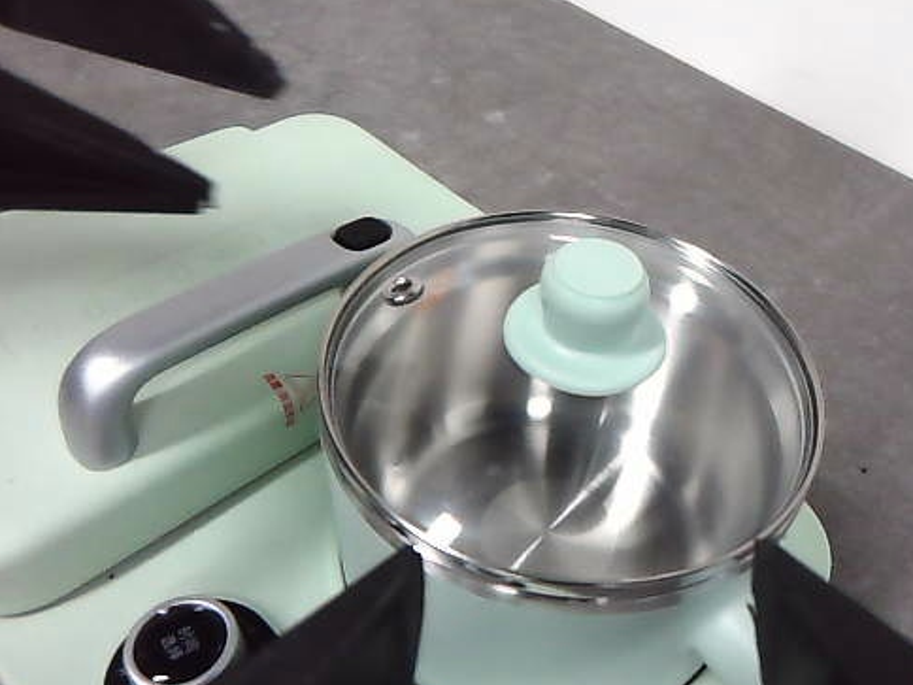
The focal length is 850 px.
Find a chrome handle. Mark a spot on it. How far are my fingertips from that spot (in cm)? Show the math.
Where the fingertips would meet: pixel (593, 571), depth ≈ 12.3 cm
Chrome handle: pixel (166, 333), depth ≈ 28.0 cm
Forward = object depth − fingertip depth = 28.0 − 12.3 = 15.7 cm
Right of the fingertips ≈ -13.8 cm
Down from the fingertips ≈ -4.1 cm
Distance = √(forward² + right² + down²) = √(15.7² + (-13.8)² + (-4.1)²) = 21.3 cm
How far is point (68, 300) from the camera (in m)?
0.332
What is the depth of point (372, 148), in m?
0.439
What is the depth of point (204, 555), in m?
0.302
